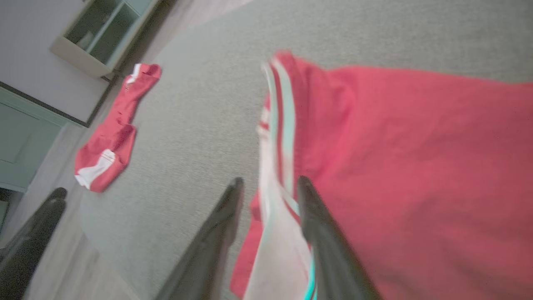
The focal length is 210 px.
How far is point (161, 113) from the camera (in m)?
0.353
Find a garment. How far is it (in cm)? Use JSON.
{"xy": [102, 156], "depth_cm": 36.4}
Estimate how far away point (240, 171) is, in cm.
19.9
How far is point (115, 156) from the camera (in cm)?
35.6
